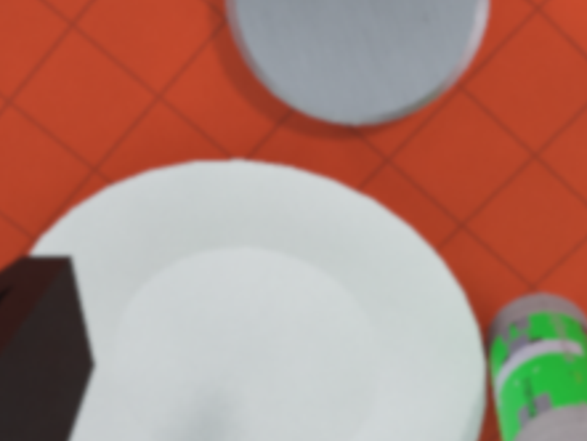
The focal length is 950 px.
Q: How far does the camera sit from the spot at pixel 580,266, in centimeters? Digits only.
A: 36.5
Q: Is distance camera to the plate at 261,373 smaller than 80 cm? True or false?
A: True.
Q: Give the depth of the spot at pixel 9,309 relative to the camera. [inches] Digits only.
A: 3.4
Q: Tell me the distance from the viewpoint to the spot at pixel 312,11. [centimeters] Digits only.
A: 30.1
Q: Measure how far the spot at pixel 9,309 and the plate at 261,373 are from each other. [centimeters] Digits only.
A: 31.0
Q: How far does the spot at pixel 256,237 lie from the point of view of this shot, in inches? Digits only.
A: 14.4
